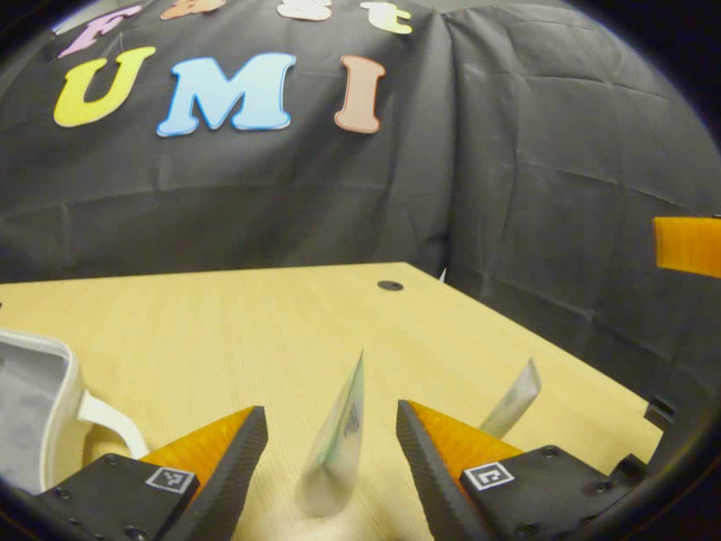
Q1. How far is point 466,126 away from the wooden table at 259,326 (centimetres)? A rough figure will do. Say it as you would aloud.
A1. Eighty-nine centimetres.

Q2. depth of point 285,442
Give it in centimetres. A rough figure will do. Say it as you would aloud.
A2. Nineteen centimetres.

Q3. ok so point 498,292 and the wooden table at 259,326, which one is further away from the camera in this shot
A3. Point 498,292.

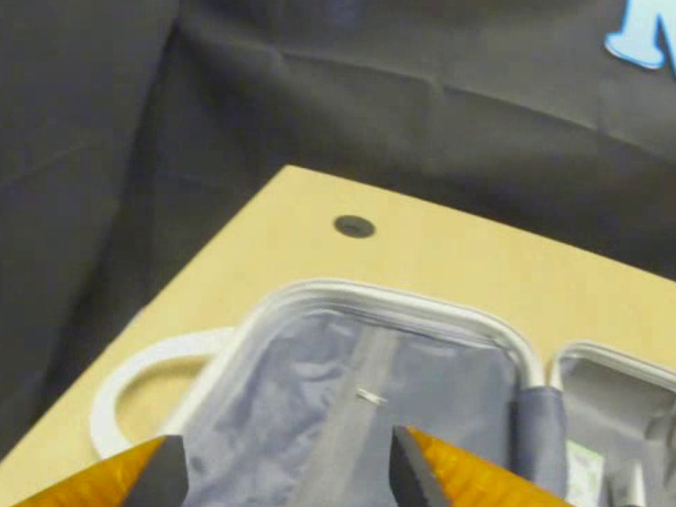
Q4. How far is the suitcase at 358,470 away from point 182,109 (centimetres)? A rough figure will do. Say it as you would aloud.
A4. One hundred two centimetres.

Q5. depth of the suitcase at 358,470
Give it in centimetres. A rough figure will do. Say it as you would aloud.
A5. Twenty-four centimetres.

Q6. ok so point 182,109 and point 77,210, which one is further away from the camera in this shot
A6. Point 182,109.

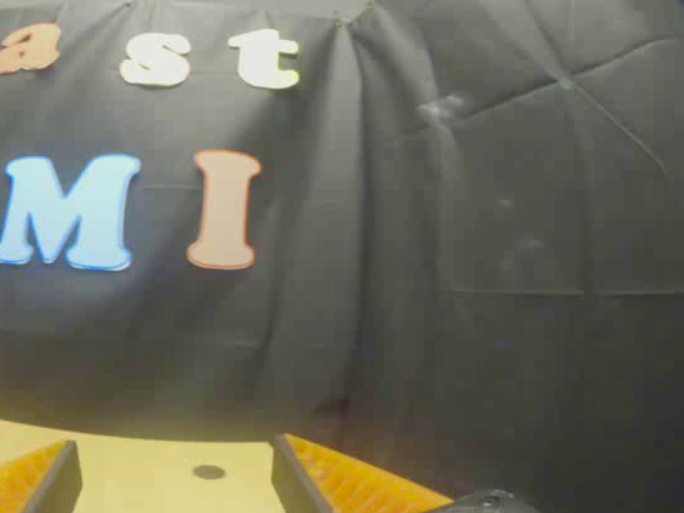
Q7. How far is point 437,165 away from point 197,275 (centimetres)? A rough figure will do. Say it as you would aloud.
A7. Fifty-seven centimetres.

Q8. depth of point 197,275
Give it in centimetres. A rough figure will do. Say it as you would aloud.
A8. Seventy-eight centimetres.

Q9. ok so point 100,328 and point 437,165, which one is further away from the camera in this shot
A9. Point 437,165.

